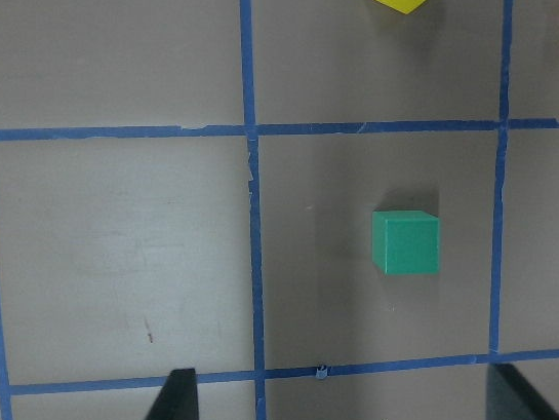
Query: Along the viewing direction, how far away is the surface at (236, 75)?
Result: 43.2 centimetres.
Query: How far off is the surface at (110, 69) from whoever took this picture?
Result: 42.6 centimetres.
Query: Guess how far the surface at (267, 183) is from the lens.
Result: 44.8 centimetres.
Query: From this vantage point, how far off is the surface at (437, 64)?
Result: 43.8 centimetres.
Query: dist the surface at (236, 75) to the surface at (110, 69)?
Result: 11.1 centimetres.
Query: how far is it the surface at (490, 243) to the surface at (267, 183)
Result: 23.2 centimetres.
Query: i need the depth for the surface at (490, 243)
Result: 46.6 centimetres.
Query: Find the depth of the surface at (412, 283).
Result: 46.9 centimetres.
